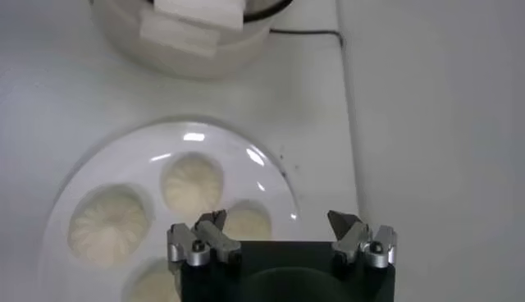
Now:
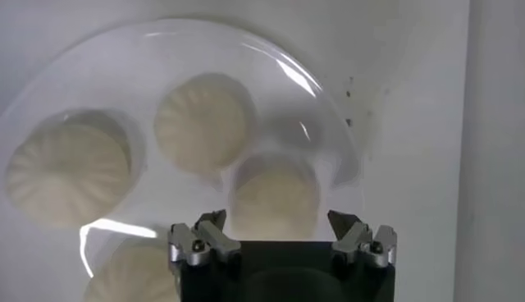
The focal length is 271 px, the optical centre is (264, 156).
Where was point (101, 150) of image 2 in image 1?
[131, 210]
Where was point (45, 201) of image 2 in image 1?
[101, 245]
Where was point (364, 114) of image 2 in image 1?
[294, 169]
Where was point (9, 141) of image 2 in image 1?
[63, 211]
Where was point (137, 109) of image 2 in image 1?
[148, 181]
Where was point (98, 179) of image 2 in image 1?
[132, 228]
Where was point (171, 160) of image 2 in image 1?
[173, 212]
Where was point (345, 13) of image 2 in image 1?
[274, 109]
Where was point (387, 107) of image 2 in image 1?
[307, 164]
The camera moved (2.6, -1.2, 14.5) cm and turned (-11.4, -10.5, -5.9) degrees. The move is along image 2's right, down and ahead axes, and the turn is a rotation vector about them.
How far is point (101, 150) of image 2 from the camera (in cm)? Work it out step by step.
Match in image 1: (131, 210)
Lens distortion: small
Corrected for the turn = (131, 210) rotated by (11.4, 10.5, 5.9) degrees = (188, 143)
Shift in x = 188 - 101 = 87 px
Pixels from centre = 188 - 264 = -76 px
Depth = (focal length * move right - pixels from centre * move ahead) / shift = (271 * 2.6 - (-76) * 14.5) / 87 = (704.6 - (-1102)) / 87 = 1806.6 / 87 = 20.8 cm
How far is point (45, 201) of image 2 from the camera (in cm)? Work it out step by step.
Match in image 1: (101, 245)
Lens distortion: small
Corrected for the turn = (101, 245) rotated by (11.4, 10.5, 5.9) degrees = (162, 171)
Shift in x = 162 - 45 = 117 px
Pixels from centre = 162 - 264 = -102 px
Depth = (focal length * move right - pixels from centre * move ahead) / shift = (271 * 2.6 - (-102) * 14.5) / 117 = (704.6 - (-1479)) / 117 = 2183.6 / 117 = 18.7 cm
